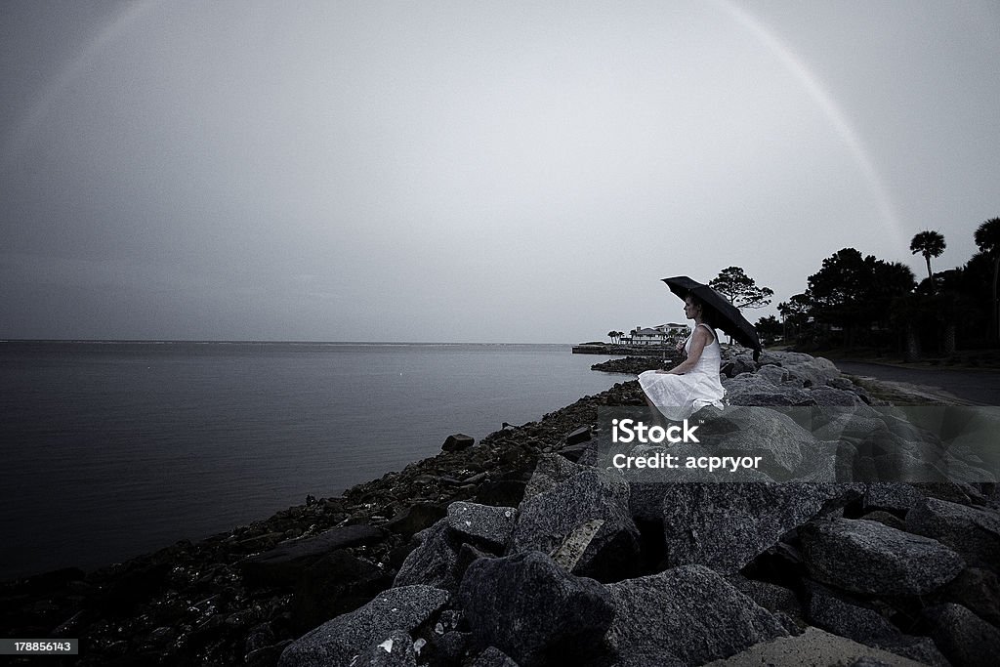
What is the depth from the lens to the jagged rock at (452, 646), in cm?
320.5
